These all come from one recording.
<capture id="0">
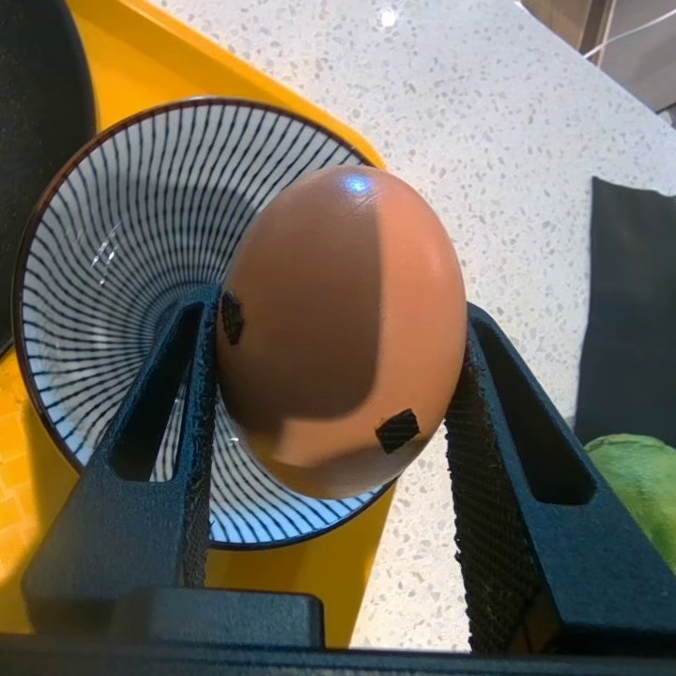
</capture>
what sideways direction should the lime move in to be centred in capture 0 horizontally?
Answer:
left
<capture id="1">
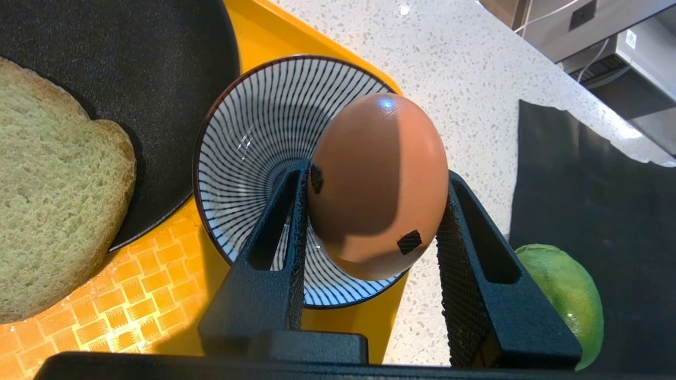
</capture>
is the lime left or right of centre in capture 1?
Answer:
right
